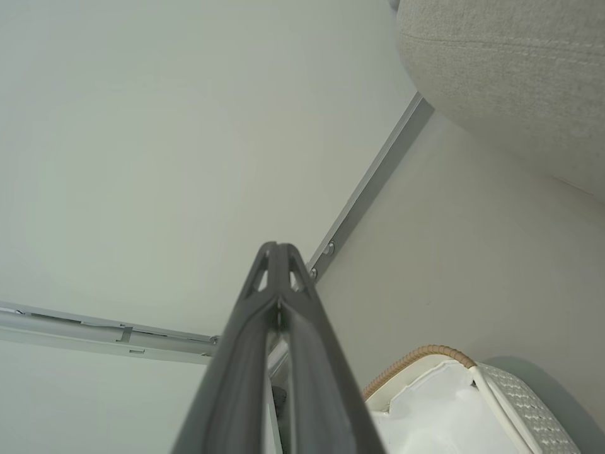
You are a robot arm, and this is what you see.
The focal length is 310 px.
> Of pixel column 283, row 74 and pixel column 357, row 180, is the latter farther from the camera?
Yes.
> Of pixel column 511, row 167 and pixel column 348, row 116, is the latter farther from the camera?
Yes.
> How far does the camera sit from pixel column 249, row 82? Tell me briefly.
Around 57.2 centimetres.
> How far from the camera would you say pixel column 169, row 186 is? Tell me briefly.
The depth is 64.0 centimetres.
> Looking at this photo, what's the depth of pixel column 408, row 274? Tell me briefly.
Estimated at 65.5 centimetres.
